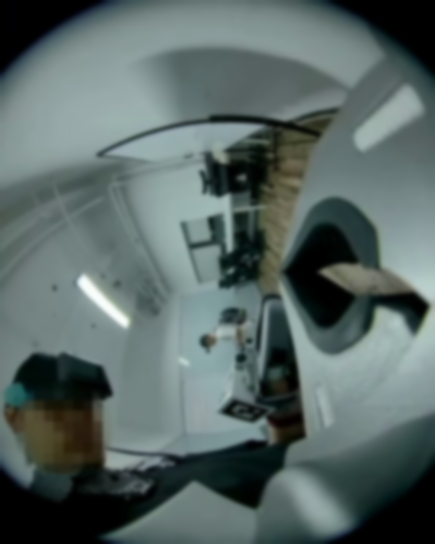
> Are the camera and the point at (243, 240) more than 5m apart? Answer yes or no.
no
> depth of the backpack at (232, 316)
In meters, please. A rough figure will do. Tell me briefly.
The depth of the backpack at (232, 316) is 2.3m.
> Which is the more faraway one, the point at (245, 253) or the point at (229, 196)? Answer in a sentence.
Comparing the point at (245, 253) with the point at (229, 196), the object at greater depth is the point at (245, 253).
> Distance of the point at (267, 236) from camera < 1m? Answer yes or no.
no
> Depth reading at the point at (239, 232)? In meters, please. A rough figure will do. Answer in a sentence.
Along the camera's viewing axis, the point at (239, 232) is 2.5m out.
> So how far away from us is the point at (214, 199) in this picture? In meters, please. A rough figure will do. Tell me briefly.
The point at (214, 199) is at a depth of 2.5m.
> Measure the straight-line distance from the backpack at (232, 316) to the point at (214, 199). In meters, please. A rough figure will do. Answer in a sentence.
The real-world distance between the backpack at (232, 316) and the point at (214, 199) is approximately 2.4m.
